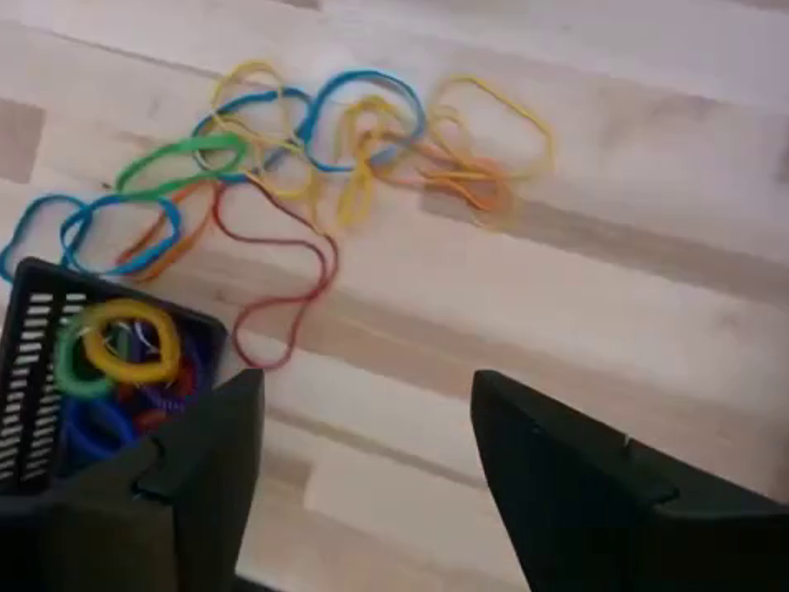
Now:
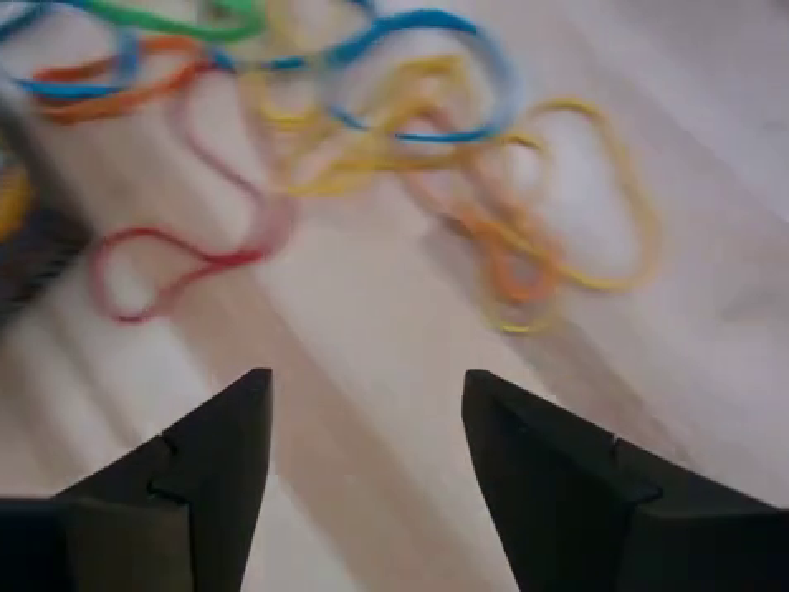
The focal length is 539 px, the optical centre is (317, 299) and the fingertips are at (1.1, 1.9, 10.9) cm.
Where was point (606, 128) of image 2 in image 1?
[481, 83]
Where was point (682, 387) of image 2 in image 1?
[611, 197]
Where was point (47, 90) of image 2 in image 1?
[129, 266]
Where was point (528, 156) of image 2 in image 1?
[448, 124]
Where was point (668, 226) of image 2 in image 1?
[548, 116]
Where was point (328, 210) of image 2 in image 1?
[355, 227]
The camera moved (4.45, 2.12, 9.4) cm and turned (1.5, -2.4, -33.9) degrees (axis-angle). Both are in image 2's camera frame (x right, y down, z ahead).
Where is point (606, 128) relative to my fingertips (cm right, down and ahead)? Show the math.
Match in image 1: (481, 83)
Lens distortion: small
Corrected for the turn = (481, 83) rotated by (-1.5, 2.4, 33.9) degrees = (594, 230)
Shift in y = 230 - 128 = 102 px
Pixels from centre = 230 - 299 = -69 px
Depth = (focal length * move down - pixels from centre * move ahead) / shift = (539 * 2.12 - (-69) * 9.4) / 102 = (1142.68 - (-648.6)) / 102 = 1791.28 / 102 = 17.6 cm
Right of the camera = (x - centre x) * depth / focal length = (606 - 317) * 17.6 / 539 = 9.4 cm
Down from the camera = (y - centre y) * depth / focal length = (128 - 299) * 17.6 / 539 = -5.6 cm
From the fingertips = (right, down, depth) - fingertips = (9.4, -5.6, 17.6) - (1.1, 1.9, 10.9) = (8.3, -7.5, 6.7) cm
Is that point where the fingertips would close? no
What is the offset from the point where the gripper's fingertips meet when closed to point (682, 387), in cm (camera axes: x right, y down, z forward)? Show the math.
Match in image 1: (611, 197)
Lens distortion: small
Corrected for the turn = (611, 197) rotated by (-1.5, 2.4, 33.9) degrees = (643, 400)
Shift in x = 643 - 682 = -39 px
Pixels from centre = 643 - 317 = 326 px
Depth = (focal length * move right - pixels from centre * move ahead) / shift = (539 * 4.45 - 326 * 9.4) / (-39) = (2398.55 - 3064.4) / (-39) = -665.85 / (-39) = 17.1 cm
Right of the camera: about 11.7 cm
Down from the camera: about 2.8 cm
From the fingertips = (right, down, depth) - fingertips = (11.7, 2.8, 17.1) - (1.1, 1.9, 10.9) = (10.6, 0.9, 6.2) cm
Is that point where the fingertips would close? no
